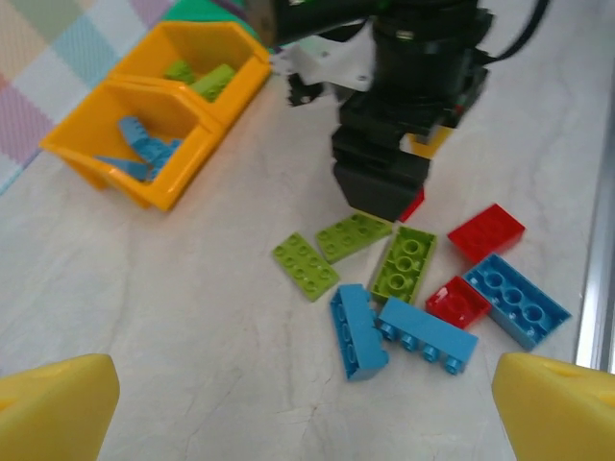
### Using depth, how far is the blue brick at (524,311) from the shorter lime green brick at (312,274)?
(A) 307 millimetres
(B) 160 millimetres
(B) 160 millimetres

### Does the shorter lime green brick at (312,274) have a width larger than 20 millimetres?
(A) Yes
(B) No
(A) Yes

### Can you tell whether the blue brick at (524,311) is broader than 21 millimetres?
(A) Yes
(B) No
(A) Yes

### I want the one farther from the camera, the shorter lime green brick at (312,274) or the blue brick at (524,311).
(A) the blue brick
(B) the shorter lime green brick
(B) the shorter lime green brick

